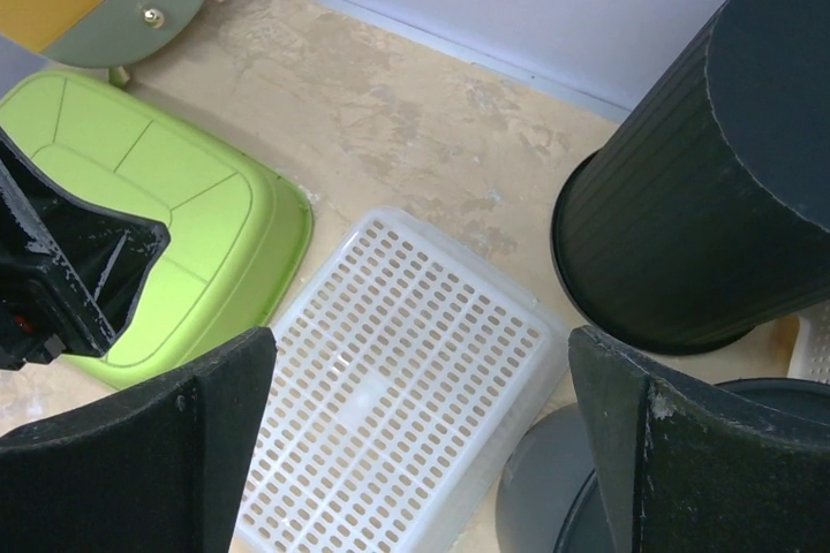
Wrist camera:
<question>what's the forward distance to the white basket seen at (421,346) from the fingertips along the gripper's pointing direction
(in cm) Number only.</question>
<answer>13.3</answer>
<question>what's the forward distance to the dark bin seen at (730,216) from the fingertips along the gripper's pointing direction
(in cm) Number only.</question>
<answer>12.1</answer>
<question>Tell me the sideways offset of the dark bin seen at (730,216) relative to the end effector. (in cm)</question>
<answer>17.3 right</answer>
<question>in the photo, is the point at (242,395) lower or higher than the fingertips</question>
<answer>lower</answer>
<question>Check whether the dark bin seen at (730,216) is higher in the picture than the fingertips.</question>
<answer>yes</answer>
